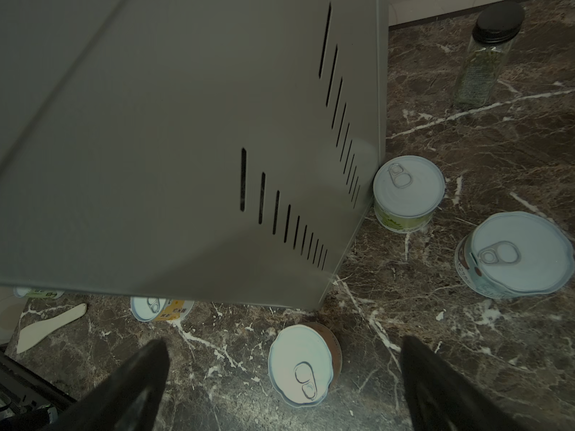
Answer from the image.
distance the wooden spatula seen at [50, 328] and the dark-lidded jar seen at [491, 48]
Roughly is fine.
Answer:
871mm
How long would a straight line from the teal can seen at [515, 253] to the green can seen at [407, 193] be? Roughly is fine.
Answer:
108mm
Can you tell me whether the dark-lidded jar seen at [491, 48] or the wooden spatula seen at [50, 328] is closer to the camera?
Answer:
the dark-lidded jar
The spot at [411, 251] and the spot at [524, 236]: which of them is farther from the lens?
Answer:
the spot at [411, 251]
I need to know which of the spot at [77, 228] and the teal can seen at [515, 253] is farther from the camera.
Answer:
the teal can seen at [515, 253]
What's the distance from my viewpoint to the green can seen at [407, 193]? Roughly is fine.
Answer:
284mm
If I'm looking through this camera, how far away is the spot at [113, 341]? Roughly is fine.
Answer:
441mm
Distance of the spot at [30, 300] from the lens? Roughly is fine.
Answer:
567mm
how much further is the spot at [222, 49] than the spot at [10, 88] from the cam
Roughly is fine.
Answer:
32mm
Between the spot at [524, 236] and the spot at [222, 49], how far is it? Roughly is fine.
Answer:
299mm
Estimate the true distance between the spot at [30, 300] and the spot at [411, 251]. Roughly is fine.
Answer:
826mm
